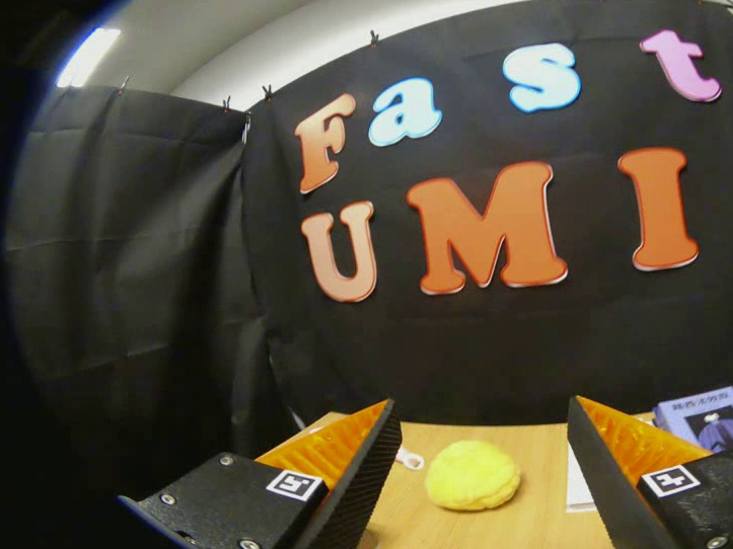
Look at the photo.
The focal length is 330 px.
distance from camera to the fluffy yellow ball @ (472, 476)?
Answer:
17.1 in
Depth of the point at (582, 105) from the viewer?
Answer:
25.5 in
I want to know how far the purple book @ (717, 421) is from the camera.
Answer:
10.6 in
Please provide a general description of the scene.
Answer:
A pair of gripper fingers, coloured black and orange, extends over a light wooden table on which several items rest. Behind the table hangs a dark curtain decorated with large, colourful letters. Part of a pale ceiling with a bright light is visible above the curtain.
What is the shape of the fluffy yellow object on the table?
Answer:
Rounded and slightly flattened
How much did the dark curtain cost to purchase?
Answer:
The price of the curtain cannot be determined from the photo.
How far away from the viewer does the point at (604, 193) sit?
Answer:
25.0 in
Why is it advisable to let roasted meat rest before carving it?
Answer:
Resting allows the juices to redistribute, so that the meat remains moist when it is carved.
